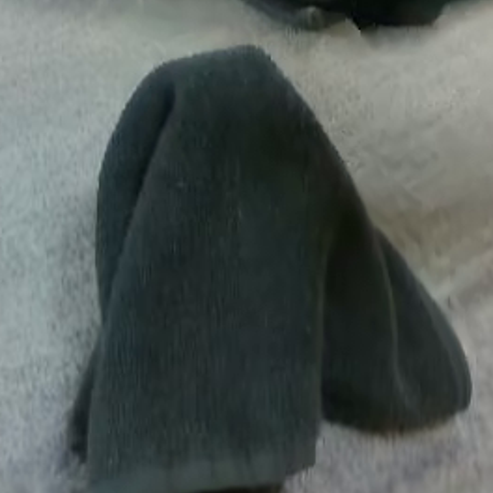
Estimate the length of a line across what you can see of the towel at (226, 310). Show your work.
Real size ≈ 14.5 cm
Edges: (74, 444), (357, 197)
Apparent size = √((357 - 74)² + (444 - 197)²) = 376 px
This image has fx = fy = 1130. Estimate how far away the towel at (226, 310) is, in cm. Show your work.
Distance from the camera = focal length × real size / apparent size = 1130 × 14.5 / 376 = 43.6 cm
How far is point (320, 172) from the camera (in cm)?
41.0
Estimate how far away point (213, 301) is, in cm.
39.5
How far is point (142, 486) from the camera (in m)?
0.393
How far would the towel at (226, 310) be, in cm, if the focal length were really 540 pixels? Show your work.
Distance from the camera = focal length × real size / apparent size = 540 × 14.5 / 376 = 20.8 cm
